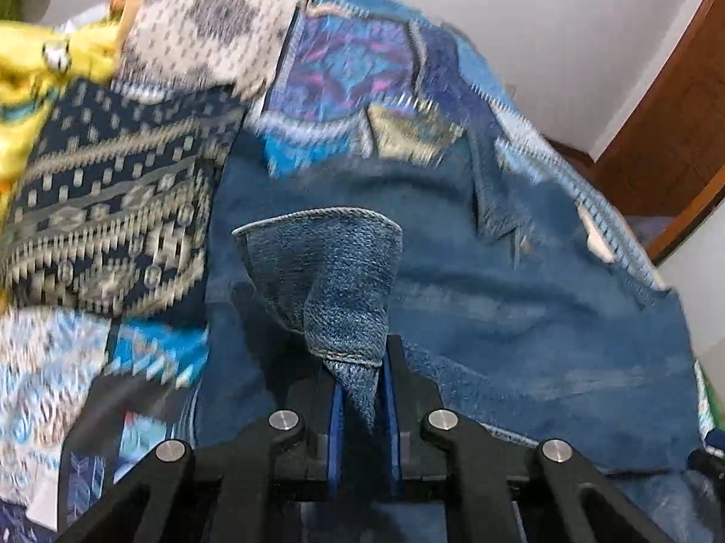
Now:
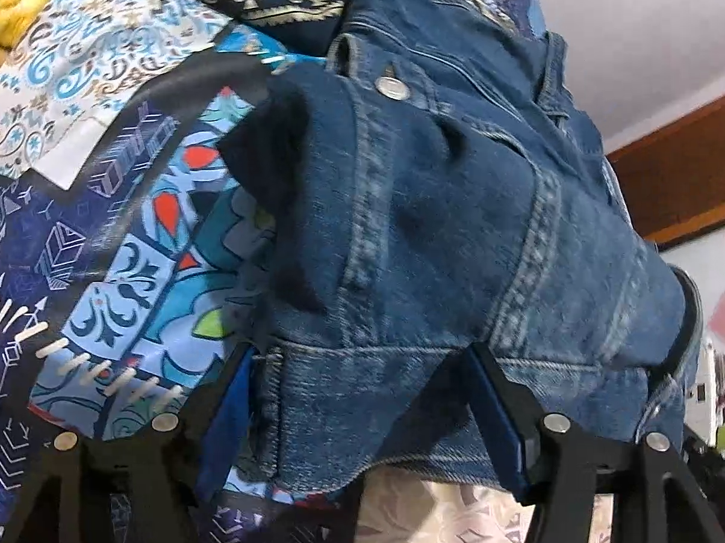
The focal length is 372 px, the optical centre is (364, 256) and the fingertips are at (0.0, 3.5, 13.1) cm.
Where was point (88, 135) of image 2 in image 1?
[49, 492]
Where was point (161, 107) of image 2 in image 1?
[88, 450]
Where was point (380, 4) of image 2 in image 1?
[227, 253]
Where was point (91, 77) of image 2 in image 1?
[32, 423]
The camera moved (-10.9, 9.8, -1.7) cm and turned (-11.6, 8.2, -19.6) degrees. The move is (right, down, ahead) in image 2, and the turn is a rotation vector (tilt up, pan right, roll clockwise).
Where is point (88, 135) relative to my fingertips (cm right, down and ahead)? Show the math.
Match in image 1: (49, 492)
Lens distortion: too large to triangulate
Depth by eye ≈ 13.2 cm
Right of the camera ≈ -13.0 cm
Down from the camera ≈ -5.7 cm
Offset = (right, down, depth) - fingertips = (-13.0, -5.7, 13.2) - (0.0, 3.5, 13.1) = (-13.0, -9.2, 0.1) cm
Between the fingers? no
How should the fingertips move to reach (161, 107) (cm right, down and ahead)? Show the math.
Match in image 1: (88, 450)
Lens distortion: too large to triangulate
Depth by eye ≈ 15.7 cm
Right of the camera ≈ -10.3 cm
Down from the camera ≈ -7.5 cm
Offset = (right, down, depth) - fingertips = (-10.3, -7.5, 15.7) - (0.0, 3.5, 13.1) = (-10.3, -11.0, 2.6) cm
Between the fingers? no
